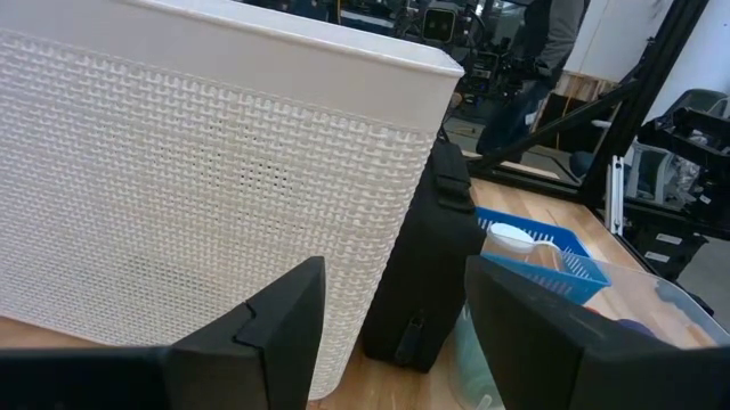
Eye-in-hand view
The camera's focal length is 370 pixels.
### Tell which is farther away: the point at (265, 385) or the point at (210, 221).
The more distant is the point at (210, 221).

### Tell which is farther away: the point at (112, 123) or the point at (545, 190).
The more distant is the point at (545, 190).

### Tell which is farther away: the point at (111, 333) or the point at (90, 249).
The more distant is the point at (111, 333).

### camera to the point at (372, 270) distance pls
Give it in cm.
Looks like 18.1 cm.

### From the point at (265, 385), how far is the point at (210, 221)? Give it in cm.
My estimate is 13.1 cm.

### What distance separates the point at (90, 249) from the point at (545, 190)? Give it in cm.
Looks like 75.9 cm.

